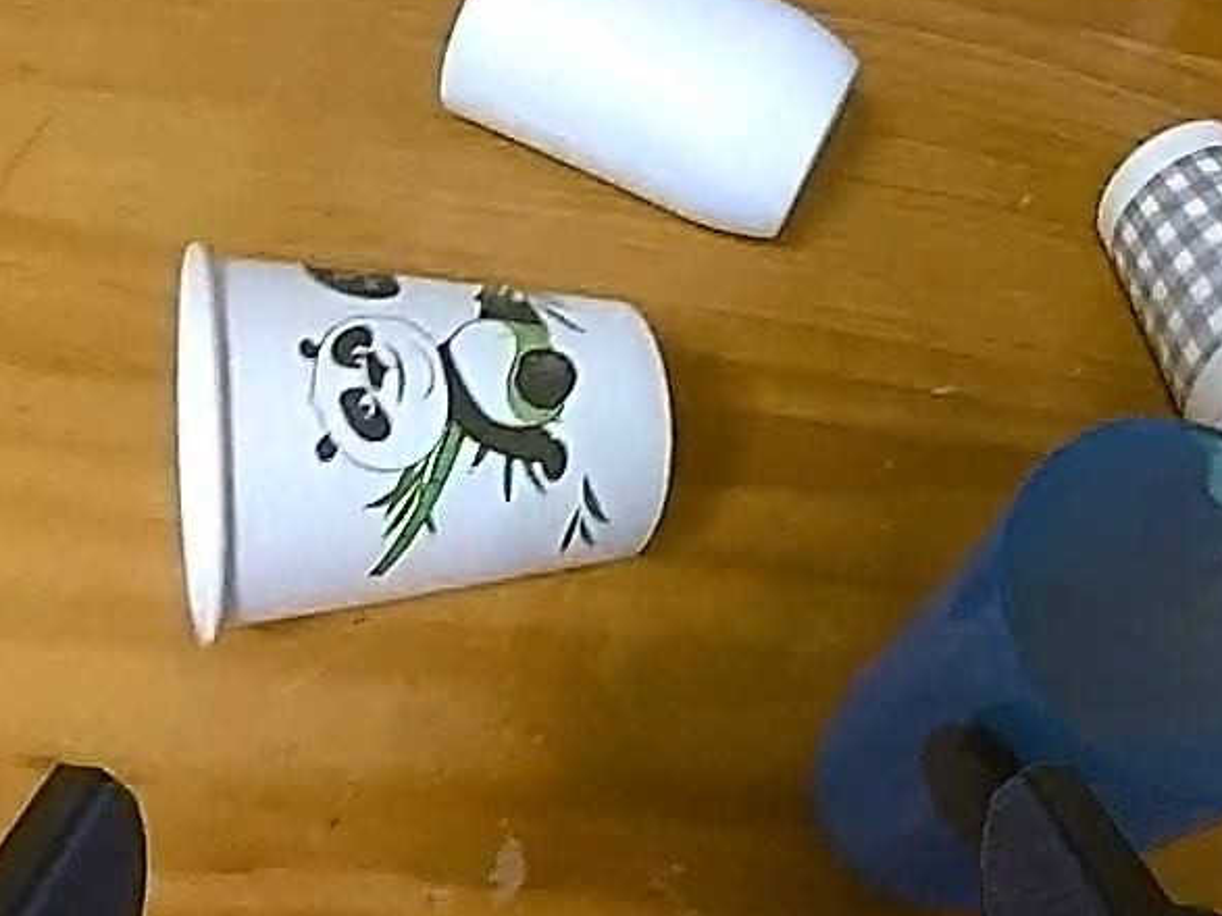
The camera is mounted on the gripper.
Prompt: Tap the panda cup at (423, 459) on its right side, camera view. Does the panda cup at (423, 459) end up closer or farther, relative to the plain white cup at (654, 65)?
Options: closer | farther
Response: farther

Prompt: Starting above the panda cup at (423, 459), does the gripper need to move right in the image to reach the plain white cup at (654, 65)?
Options: yes | no
Response: yes

Prompt: Which is safer from a crop that removes the bottom part of the photo, the panda cup at (423, 459) or the plain white cup at (654, 65)?
Options: the plain white cup | the panda cup
Response: the plain white cup

